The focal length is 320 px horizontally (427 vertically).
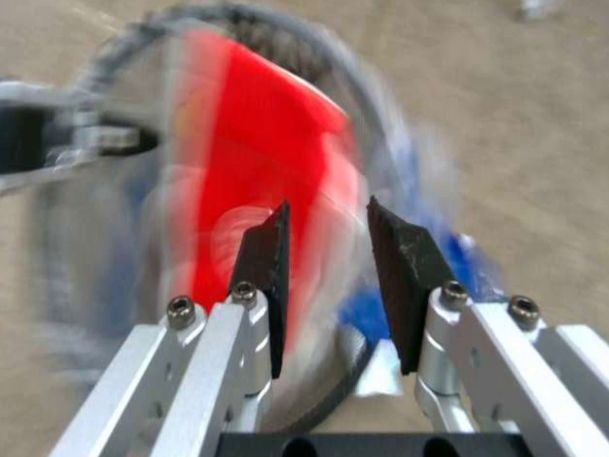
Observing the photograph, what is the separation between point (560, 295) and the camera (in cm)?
54.7

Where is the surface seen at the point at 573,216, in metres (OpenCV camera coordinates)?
(0.531, -0.017, 0.621)

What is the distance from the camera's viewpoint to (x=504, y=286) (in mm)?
546

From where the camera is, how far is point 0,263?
1.663 feet

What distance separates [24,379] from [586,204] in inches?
39.45

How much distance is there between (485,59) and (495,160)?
0.273 meters

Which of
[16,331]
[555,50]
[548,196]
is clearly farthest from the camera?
[555,50]

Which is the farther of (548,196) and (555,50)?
(555,50)

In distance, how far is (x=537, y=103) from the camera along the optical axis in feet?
2.486

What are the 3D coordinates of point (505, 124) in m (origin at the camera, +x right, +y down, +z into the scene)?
(0.463, -0.179, 0.721)

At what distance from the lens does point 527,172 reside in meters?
0.663

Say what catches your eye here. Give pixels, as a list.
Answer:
- wrapper (252,158)

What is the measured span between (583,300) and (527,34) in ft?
2.026

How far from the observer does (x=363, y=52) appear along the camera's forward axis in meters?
0.803

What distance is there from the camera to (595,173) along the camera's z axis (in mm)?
671

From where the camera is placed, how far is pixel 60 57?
28.74 inches

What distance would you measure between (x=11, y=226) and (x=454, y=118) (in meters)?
0.883

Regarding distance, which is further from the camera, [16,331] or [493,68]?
[493,68]
